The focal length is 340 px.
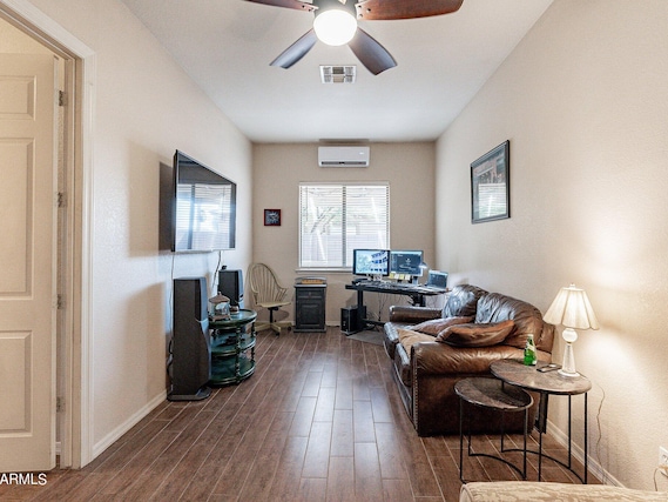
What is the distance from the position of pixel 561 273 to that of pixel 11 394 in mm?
3400

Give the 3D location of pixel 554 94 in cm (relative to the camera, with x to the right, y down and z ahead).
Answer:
(149, -105, 226)

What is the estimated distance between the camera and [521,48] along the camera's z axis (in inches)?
105

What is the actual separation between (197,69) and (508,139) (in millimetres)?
2924

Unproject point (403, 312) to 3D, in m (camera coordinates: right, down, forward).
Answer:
(0.75, 0.66, 3.65)

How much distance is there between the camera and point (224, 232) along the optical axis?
373 cm

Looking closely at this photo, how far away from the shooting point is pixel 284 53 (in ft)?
7.58

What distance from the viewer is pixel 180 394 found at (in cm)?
288

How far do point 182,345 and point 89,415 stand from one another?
33.3 inches

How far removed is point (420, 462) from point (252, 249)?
4259 millimetres

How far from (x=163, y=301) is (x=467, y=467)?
2.54 metres

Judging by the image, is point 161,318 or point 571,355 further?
point 161,318

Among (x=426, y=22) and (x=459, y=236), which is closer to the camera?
(x=426, y=22)

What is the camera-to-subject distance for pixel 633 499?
103cm

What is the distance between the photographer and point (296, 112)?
418 cm

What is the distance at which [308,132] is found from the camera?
16.3 feet

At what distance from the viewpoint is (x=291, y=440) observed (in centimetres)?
226

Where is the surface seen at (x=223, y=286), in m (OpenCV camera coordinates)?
(-1.24, 0.40, 3.80)

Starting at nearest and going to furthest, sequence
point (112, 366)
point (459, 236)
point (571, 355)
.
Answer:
point (571, 355), point (112, 366), point (459, 236)

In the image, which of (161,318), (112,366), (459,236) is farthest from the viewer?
(459,236)

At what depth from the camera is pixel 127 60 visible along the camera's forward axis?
7.84 feet

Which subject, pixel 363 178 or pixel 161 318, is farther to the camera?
pixel 363 178

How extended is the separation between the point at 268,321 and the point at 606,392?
4455mm
